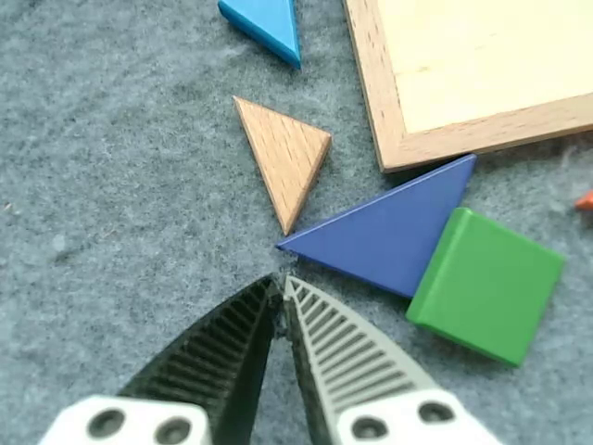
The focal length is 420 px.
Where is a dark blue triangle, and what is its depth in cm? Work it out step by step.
Location: (382, 241)
Edges: (374, 198), (416, 288)
Span in the image = √((416 − 374)² + (288 − 198)²) = 99 px
True span ≈ 2.9 cm
Distance from the camera = focal length × true span / span in the image = 420 × 2.9 / 99 = 12.3 cm
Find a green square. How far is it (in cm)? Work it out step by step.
Location: (488, 280)
Edges: (431, 261), (543, 311)
Span in the image = √((543 − 431)² + (311 − 261)²) = 123 px
True span ≈ 3.5 cm
Distance from the camera = focal length × true span / span in the image = 420 × 3.5 / 123 = 12.0 cm
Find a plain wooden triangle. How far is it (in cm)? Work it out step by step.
Location: (289, 147)
Edges: (259, 165), (330, 139)
Span in the image = √((330 − 259)² + (165 − 139)²) = 76 px
True span ≈ 2.4 cm
Distance from the camera = focal length × true span / span in the image = 420 × 2.4 / 76 = 13.3 cm
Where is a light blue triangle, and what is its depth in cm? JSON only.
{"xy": [266, 20], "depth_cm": 13.6}
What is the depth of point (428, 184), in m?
0.13
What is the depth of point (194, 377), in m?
0.09
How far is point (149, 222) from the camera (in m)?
0.14
